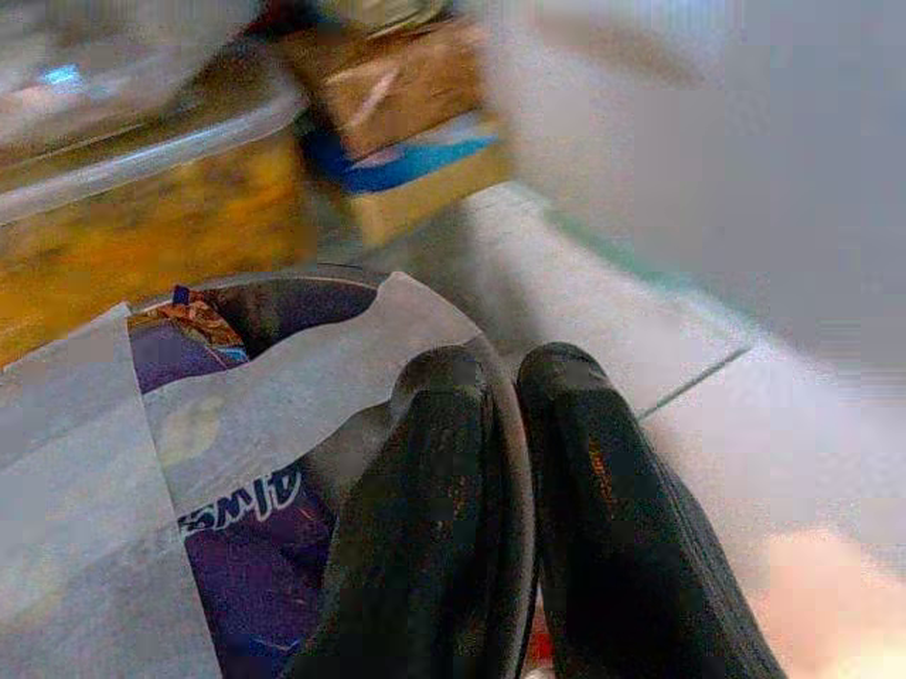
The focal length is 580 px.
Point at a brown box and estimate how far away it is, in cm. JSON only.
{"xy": [391, 88], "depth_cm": 19.7}
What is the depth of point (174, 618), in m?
0.102
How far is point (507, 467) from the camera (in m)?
0.080
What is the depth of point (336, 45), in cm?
19.8
